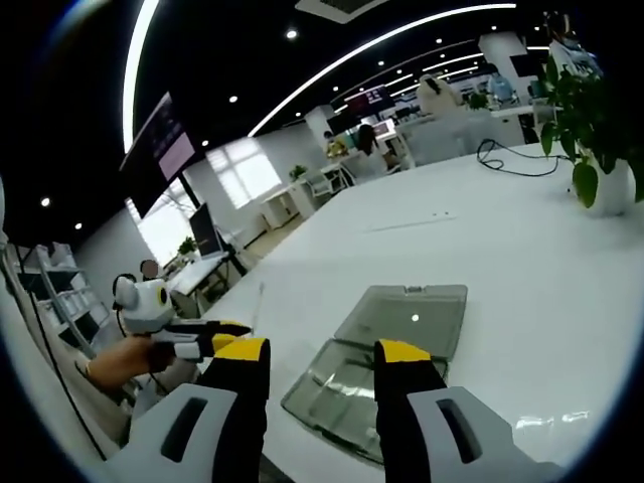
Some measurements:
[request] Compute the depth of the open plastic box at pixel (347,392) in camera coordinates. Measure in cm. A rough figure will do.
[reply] 22
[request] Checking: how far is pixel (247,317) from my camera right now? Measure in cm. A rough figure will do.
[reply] 53
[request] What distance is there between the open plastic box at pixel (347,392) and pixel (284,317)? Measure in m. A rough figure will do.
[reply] 0.26
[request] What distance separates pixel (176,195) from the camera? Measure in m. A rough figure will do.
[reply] 3.88
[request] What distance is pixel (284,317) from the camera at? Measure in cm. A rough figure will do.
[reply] 45
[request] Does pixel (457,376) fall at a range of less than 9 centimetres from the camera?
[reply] No
